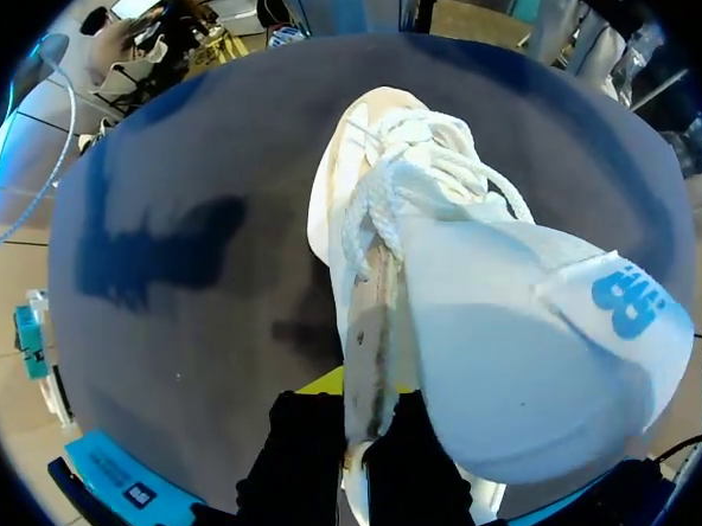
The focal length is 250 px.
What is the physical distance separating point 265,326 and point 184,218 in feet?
0.466

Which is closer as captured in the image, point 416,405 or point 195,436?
point 416,405

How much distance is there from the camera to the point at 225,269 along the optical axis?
0.205 meters

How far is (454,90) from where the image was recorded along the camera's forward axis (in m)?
0.188

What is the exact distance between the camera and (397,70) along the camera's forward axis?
0.644 feet

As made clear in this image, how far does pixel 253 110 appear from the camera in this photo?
212 mm

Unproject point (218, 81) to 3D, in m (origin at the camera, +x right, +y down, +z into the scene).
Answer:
(-0.169, -0.234, 0.224)

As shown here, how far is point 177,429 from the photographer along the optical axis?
0.209 meters

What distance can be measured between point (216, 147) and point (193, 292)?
0.149m

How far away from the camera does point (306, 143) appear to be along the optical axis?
0.202 metres

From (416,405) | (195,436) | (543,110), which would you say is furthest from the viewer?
(195,436)

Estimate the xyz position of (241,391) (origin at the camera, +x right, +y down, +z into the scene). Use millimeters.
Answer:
(-105, 121, 199)

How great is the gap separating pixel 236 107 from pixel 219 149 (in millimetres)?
55

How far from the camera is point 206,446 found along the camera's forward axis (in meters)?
0.202

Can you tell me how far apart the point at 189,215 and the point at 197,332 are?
4.65 inches

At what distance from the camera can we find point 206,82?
22.7 centimetres

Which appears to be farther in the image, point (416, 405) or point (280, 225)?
point (280, 225)
